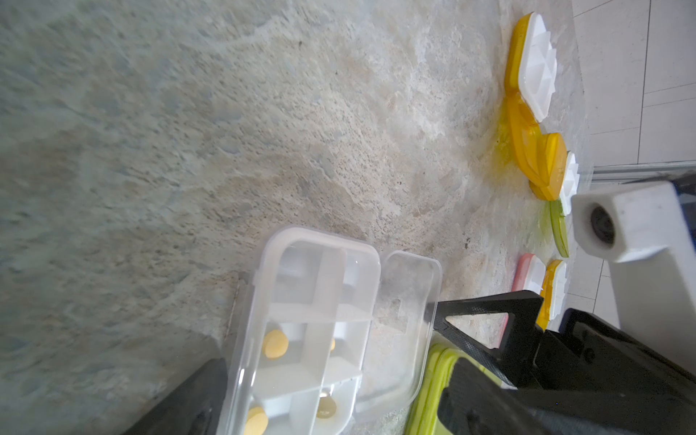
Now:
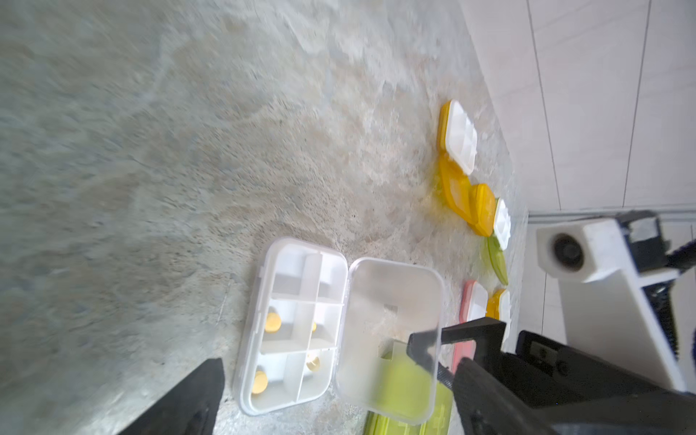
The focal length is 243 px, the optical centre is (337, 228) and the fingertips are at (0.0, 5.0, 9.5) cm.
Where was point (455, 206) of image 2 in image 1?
[525, 162]
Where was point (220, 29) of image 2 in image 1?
out of view
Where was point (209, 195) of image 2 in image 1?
[199, 163]
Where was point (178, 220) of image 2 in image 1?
[155, 203]
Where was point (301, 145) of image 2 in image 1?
[331, 82]
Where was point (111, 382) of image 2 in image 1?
[85, 431]
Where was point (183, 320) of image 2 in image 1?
[178, 340]
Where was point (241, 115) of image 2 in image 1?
[239, 31]
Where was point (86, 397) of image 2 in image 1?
out of view
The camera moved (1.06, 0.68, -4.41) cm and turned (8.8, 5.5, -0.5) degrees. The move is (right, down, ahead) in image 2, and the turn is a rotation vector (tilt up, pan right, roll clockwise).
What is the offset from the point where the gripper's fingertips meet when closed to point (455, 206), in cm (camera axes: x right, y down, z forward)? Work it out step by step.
Match in image 1: (525, 162)
Lens distortion: small
Without the rotation = (525, 162) rotated by (-8.8, -5.5, 0.5) degrees = (486, 205)
Parallax in x = 486 - 455 = 31 px
Pixels from centre = 486 - 337 = 149 px
Depth = (focal length × move right - pixels from centre × move ahead) / parallax = (243 × 1.06 - 149 × (-4.41)) / 31 = (257.58 - (-657.09)) / 31 = 914.67 / 31 = 29.5 cm
Right of the camera ≈ 14.3 cm
Down from the camera ≈ -2.5 cm
Offset = (right, down, depth) - fingertips = (14.3, -2.5, 29.5) - (0.0, 5.0, 9.5) = (14.3, -7.5, 20.0) cm
Would the fingertips close on that exact spot? no
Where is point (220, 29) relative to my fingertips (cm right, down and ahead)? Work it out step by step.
Match in image 1: out of view, so can't triangulate
Estimated depth ≈ 12.8 cm
Right of the camera ≈ -6.2 cm
Down from the camera ≈ -9.8 cm
Offset = (right, down, depth) - fingertips = (-6.2, -9.8, 12.8) - (0.0, 5.0, 9.5) = (-6.2, -14.8, 3.3) cm
Would the fingertips close on that exact spot? no
